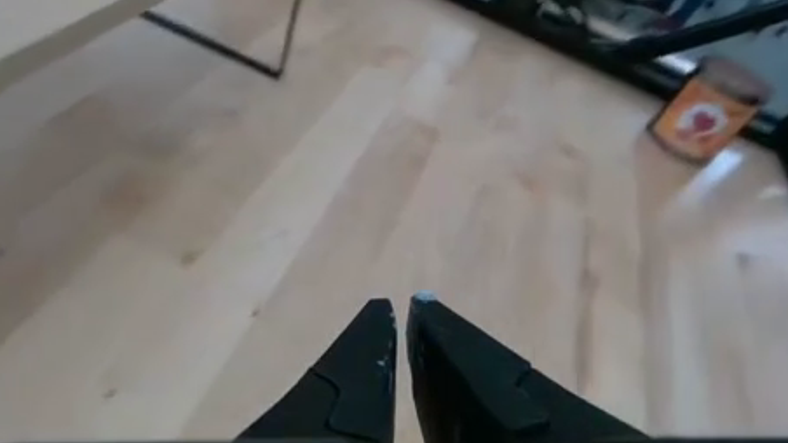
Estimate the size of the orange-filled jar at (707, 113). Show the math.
True size ≈ 10.7 cm
Edge pixels: (675, 152), (745, 68)
Size in pixels = √((745 − 675)² + (152 − 68)²) = 109 px
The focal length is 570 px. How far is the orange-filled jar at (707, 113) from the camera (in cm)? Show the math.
Distance from the camera = focal length × true size / size in pixels = 570 × 10.7 / 109 = 56.0 cm
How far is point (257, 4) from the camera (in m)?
0.561
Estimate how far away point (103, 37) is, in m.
0.454
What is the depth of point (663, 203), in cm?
52.4
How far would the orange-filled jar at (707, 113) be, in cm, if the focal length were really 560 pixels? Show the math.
Distance from the camera = focal length × true size / size in pixels = 560 × 10.7 / 109 = 55.0 cm
